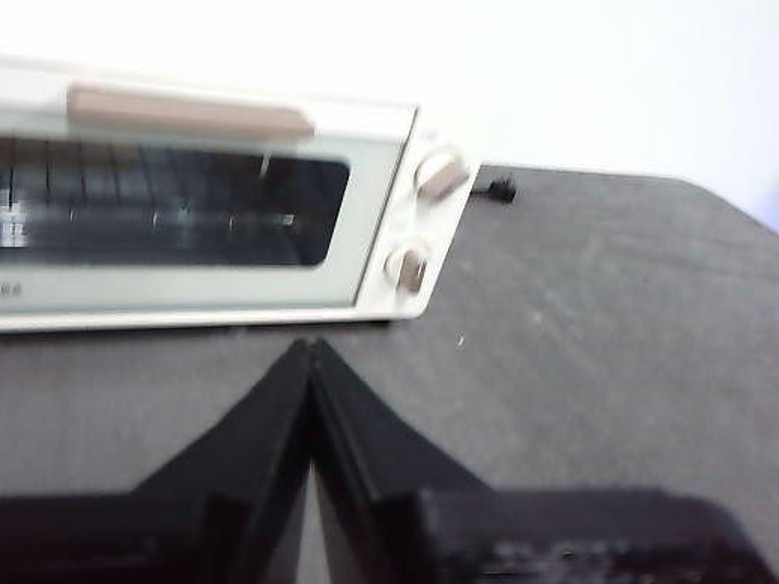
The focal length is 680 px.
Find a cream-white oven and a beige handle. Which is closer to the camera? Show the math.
Cream-white oven: at (15, 199), depth: about 39.7 cm
Beige handle: at (92, 106), depth: about 34.9 cm
Depths: 34.9 < 39.7
Closer to the camera: beige handle
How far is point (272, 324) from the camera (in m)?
0.548
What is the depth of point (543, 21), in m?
0.885
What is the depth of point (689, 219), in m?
0.954
